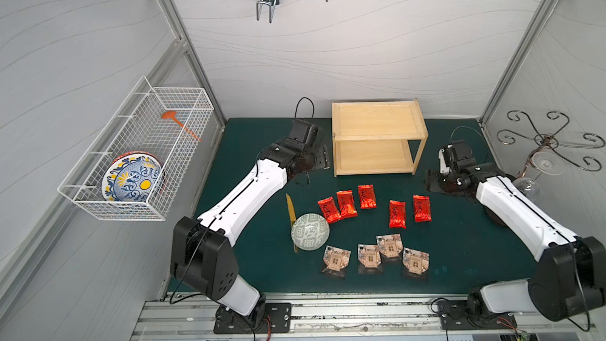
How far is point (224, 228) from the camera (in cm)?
44.6
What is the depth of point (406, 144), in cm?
113.1
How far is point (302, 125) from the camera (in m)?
0.655
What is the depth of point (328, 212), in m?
0.926
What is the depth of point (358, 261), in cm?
84.8
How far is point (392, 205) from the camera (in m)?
0.956
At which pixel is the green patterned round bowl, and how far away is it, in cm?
(310, 231), 90.2 cm
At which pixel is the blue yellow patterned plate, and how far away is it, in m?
(133, 175), 0.632 m
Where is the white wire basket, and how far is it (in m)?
(136, 169), 0.636 m
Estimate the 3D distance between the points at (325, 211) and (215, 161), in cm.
51.1
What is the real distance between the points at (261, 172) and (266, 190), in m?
0.039
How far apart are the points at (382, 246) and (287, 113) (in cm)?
69.2
